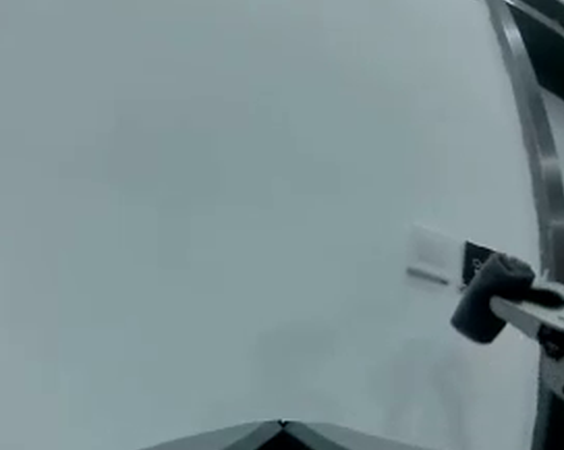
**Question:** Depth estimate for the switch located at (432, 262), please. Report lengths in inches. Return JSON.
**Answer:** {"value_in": 19.4}

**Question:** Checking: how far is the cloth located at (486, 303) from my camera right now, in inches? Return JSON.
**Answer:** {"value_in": 13.6}

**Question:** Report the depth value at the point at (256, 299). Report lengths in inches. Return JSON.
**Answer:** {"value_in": 17.2}

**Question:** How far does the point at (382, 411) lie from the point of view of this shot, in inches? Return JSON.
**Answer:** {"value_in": 15.3}

